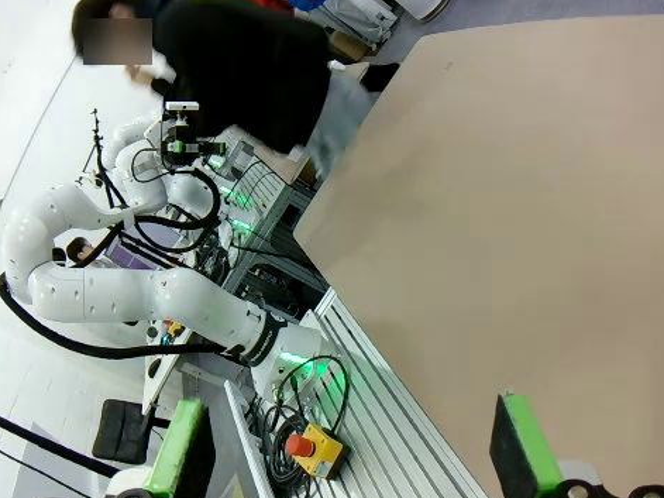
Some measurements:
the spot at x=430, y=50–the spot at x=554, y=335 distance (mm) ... 844
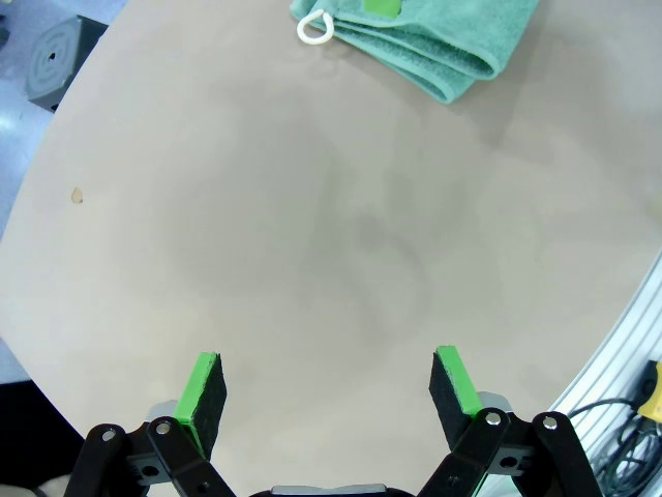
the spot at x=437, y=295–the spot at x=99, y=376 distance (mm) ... 356
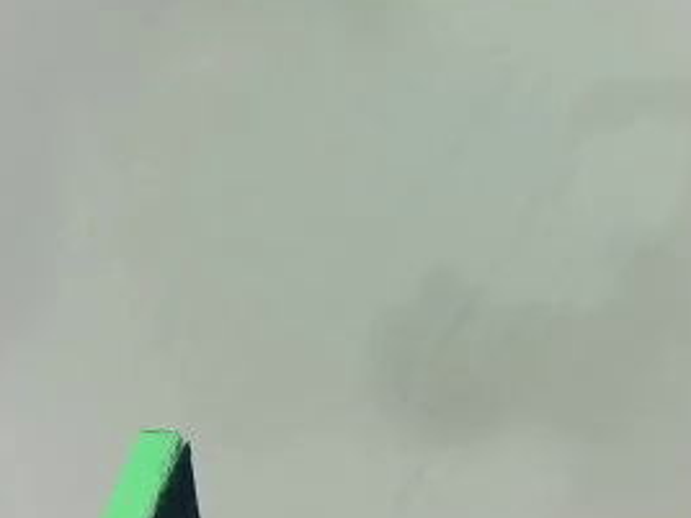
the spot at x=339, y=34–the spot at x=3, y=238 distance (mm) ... 130
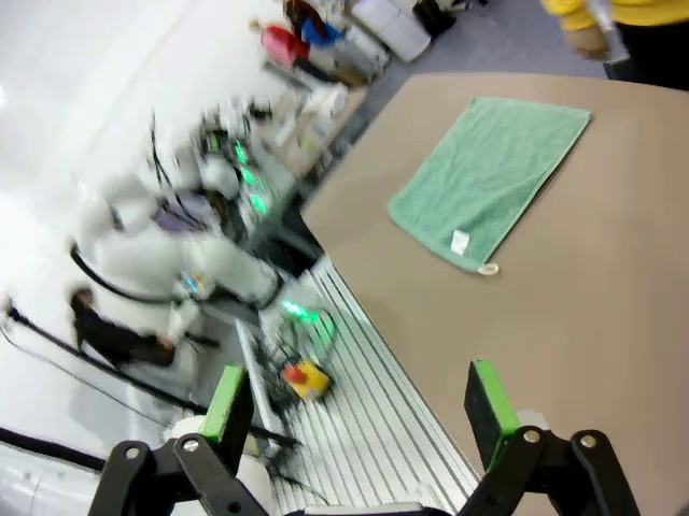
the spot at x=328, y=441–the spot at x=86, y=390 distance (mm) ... 1027
